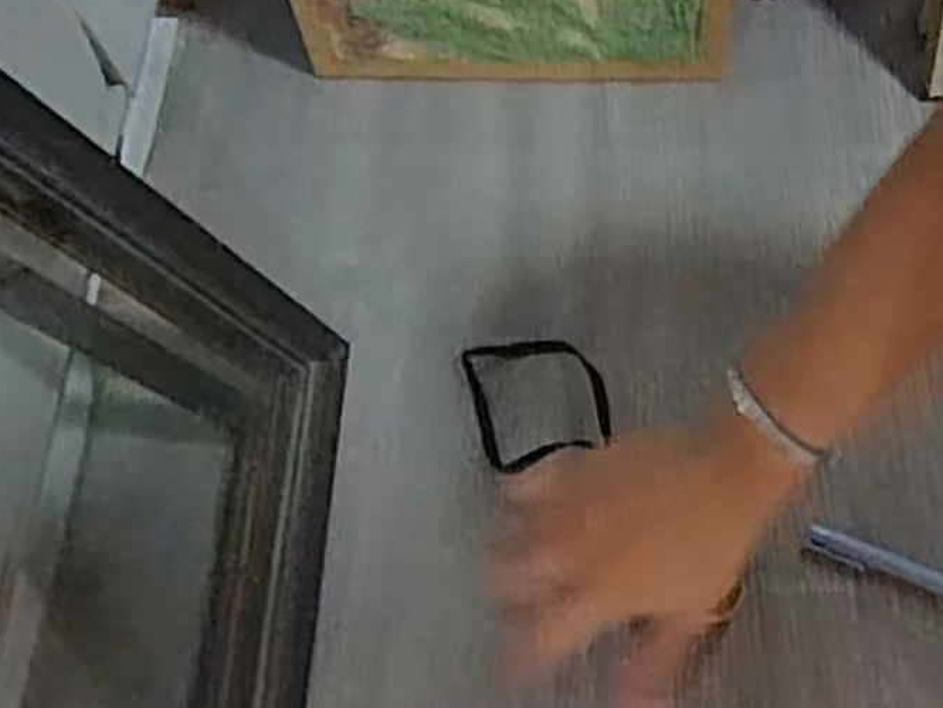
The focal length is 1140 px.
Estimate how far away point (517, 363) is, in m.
0.648
